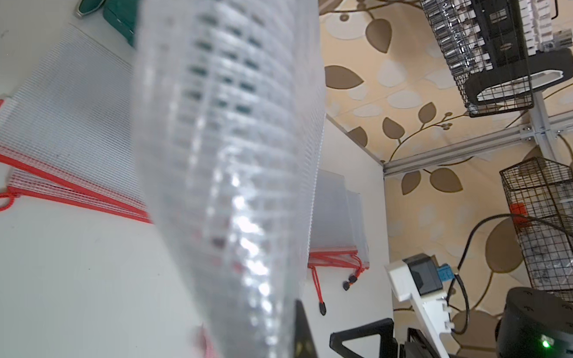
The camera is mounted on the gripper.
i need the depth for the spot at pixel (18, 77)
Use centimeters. Approximately 29.1 centimeters.
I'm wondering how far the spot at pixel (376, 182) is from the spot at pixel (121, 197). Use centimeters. I get 70.0 centimeters.
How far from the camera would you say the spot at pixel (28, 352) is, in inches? It's 10.6 inches away.
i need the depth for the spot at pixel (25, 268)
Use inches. The camera is 10.8 inches from the spot at pixel (25, 268).
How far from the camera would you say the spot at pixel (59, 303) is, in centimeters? It's roughly 29.0 centimeters from the lens.
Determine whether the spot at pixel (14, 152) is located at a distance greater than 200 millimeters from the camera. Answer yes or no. yes
